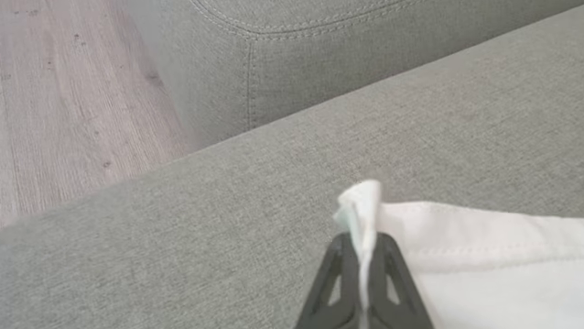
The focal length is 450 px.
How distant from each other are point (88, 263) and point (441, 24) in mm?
312

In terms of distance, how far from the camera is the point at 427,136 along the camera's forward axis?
0.211m

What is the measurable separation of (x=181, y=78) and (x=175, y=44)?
2.8 cm

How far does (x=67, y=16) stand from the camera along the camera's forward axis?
983 millimetres

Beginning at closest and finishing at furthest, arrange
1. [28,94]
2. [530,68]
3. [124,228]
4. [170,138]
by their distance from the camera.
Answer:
[124,228], [530,68], [170,138], [28,94]

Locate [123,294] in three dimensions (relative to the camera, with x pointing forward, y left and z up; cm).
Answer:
(17.8, 6.4, -5.0)

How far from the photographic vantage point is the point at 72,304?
0.588ft

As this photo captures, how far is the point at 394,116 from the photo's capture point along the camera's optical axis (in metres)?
0.228

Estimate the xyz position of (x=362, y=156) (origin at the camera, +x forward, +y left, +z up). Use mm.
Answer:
(209, -33, 4)

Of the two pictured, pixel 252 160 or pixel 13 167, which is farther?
pixel 13 167

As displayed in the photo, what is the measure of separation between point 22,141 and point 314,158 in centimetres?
70.8

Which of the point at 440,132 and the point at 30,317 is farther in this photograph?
the point at 440,132

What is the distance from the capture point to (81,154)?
2.437 feet

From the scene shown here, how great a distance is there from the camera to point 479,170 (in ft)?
0.617

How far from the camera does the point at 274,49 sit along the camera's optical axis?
346 mm

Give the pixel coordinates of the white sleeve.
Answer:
[581, 301]

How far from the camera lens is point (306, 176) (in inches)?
8.10

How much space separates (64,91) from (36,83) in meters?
0.061
